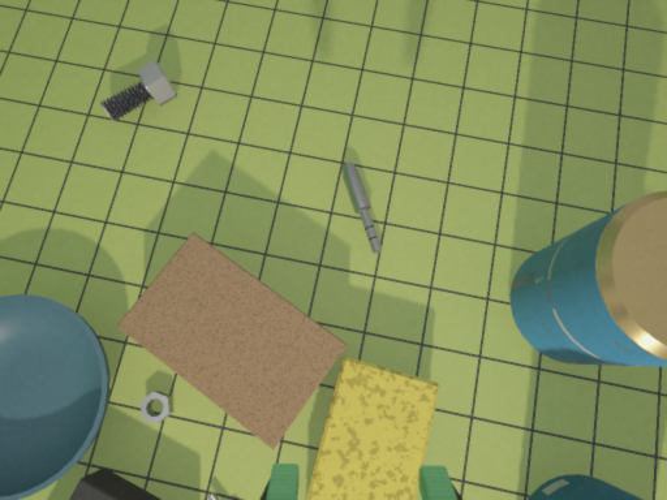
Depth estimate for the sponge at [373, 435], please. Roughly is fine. 25 centimeters
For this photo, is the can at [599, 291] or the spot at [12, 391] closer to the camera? the can at [599, 291]
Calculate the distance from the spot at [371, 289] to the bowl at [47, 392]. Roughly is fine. 21 centimeters
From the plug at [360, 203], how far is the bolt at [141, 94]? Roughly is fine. 16 centimeters
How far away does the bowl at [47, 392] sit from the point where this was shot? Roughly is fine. 28 centimeters
